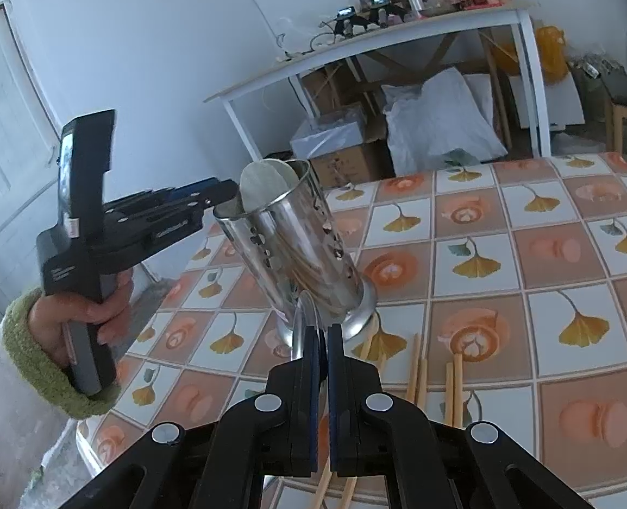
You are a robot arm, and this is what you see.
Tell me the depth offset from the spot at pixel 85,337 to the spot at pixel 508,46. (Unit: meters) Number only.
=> 0.988
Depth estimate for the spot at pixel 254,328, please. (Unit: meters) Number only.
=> 0.398
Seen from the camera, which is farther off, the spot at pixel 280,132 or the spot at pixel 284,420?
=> spot at pixel 280,132
